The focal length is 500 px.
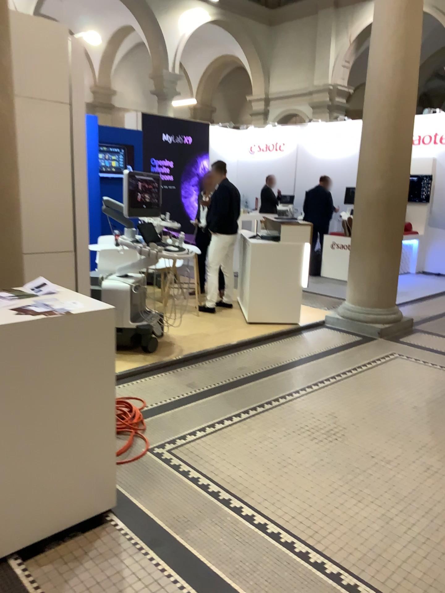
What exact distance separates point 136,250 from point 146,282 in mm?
360

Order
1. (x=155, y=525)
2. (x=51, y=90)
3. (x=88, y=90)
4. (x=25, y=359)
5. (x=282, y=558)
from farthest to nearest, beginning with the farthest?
1. (x=88, y=90)
2. (x=51, y=90)
3. (x=155, y=525)
4. (x=282, y=558)
5. (x=25, y=359)

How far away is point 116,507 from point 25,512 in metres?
0.45

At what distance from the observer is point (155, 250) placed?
4.57 meters

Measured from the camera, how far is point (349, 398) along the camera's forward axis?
3.68 meters

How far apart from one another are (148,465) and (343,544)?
1.09 m

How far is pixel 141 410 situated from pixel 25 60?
2361 mm

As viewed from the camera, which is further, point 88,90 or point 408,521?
point 88,90

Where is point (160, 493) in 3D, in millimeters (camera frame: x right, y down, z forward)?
(-317, 992, 2471)

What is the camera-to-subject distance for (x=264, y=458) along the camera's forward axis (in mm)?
2824

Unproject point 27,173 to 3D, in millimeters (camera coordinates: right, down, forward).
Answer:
(-1250, -774, 3164)

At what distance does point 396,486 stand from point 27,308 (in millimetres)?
2042

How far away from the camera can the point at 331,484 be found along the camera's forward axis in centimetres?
260

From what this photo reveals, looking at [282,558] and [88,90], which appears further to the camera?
[88,90]

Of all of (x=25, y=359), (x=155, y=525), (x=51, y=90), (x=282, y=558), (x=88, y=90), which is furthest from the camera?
(x=88, y=90)

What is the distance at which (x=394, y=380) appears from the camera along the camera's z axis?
4066mm

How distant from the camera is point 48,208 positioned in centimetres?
332

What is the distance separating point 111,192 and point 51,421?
245cm

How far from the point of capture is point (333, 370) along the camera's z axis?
4.24 meters

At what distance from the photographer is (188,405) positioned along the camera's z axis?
350 cm

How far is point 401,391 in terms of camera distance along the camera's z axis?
383 centimetres

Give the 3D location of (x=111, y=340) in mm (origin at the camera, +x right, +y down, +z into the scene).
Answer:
(-502, 205, 2217)

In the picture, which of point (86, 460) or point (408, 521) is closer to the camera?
point (86, 460)
